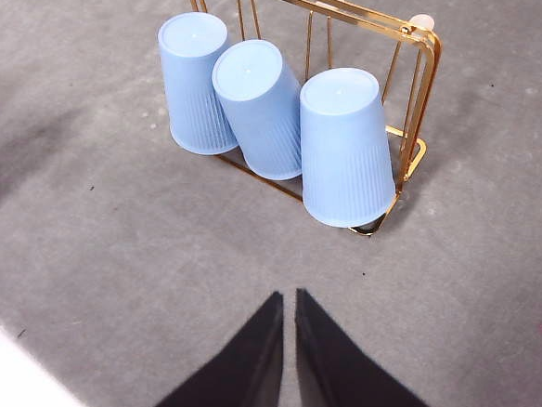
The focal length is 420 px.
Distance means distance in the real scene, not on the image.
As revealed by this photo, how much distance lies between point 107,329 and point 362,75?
0.996 feet

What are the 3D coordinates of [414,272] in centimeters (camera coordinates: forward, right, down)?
(36.7, 12.7, 6.1)

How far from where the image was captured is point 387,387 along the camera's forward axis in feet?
0.239

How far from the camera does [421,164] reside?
42.5 centimetres

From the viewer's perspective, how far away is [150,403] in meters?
0.342

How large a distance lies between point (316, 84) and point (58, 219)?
1.030 feet

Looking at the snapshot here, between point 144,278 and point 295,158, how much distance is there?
0.602ft

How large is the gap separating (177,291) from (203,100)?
0.569 ft

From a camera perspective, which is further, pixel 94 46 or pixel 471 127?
pixel 94 46

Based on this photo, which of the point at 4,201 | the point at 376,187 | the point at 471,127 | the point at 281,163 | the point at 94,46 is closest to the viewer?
the point at 376,187

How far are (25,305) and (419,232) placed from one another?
37.5cm

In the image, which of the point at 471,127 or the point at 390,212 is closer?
the point at 390,212

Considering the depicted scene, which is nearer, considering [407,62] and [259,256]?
[259,256]

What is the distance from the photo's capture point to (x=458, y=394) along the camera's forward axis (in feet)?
1.030

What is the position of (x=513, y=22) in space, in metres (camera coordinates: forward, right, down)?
(0.514, 0.303, -0.226)

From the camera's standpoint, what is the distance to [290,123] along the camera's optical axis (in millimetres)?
330

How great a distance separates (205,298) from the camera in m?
0.382

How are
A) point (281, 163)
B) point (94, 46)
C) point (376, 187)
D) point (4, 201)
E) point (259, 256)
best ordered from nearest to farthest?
point (376, 187) → point (281, 163) → point (259, 256) → point (4, 201) → point (94, 46)

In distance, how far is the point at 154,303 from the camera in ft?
1.268

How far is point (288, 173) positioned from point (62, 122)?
1.054 feet

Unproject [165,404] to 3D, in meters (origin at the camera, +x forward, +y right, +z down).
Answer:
(0.071, -0.018, 0.034)

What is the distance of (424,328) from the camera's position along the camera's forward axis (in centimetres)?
34.2

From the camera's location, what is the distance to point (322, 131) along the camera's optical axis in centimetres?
28.9
